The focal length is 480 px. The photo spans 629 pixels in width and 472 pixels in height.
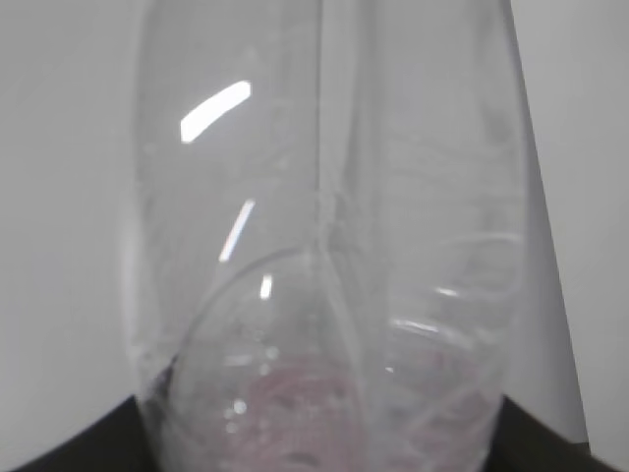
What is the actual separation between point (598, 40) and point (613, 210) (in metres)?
0.108

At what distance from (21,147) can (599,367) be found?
1.374 feet

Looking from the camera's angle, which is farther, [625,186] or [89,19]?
[89,19]

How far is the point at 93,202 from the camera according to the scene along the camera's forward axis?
335mm

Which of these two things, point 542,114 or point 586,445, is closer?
point 586,445

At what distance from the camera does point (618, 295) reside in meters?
0.299

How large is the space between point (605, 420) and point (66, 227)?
38.2cm

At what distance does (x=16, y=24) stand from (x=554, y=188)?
16.32 inches

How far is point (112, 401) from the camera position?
1.000 ft

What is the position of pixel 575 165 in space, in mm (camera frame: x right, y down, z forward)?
(181, -37, 338)

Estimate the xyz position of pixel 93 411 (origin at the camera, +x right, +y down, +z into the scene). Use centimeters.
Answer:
(-13.6, 11.9, 30.2)

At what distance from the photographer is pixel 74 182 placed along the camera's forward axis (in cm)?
34.0

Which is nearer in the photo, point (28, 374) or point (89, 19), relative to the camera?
point (28, 374)

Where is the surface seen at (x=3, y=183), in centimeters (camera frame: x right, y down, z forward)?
(-21.1, -2.5, 33.1)

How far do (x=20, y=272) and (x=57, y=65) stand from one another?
15.0 centimetres

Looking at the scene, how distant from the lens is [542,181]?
36.3 cm

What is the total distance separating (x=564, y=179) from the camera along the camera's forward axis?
1.155 feet

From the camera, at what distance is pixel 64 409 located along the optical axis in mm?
301

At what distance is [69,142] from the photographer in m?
0.347

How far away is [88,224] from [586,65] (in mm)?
349

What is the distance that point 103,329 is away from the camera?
316mm
